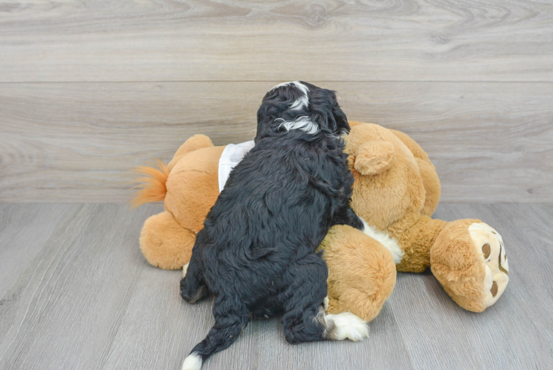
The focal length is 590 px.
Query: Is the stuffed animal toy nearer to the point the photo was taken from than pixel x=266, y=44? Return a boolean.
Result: True
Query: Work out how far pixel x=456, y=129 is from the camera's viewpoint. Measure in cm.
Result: 89.8
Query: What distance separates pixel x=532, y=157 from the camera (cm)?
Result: 92.0
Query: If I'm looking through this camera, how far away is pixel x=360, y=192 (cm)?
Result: 73.5
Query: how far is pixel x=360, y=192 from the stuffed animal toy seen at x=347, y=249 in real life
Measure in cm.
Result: 8.5
